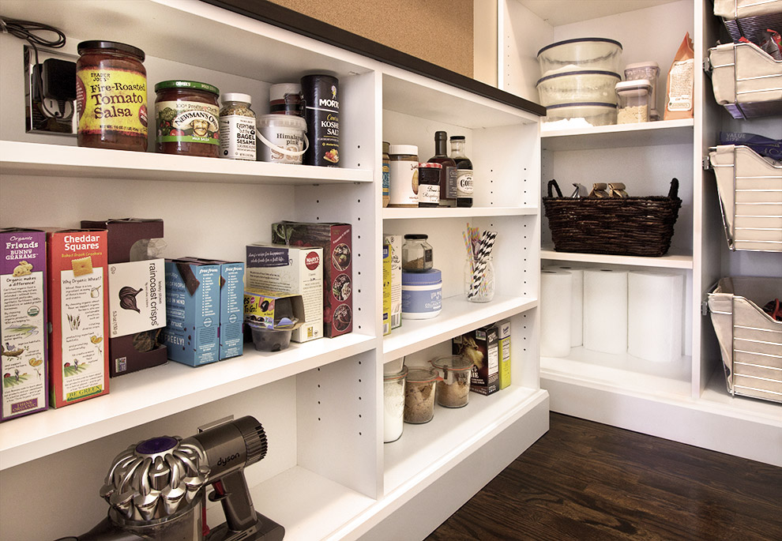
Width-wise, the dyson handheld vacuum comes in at 5.5 inches.
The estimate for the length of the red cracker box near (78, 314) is 8.6 inches.
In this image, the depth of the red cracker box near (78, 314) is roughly 36.0 inches.
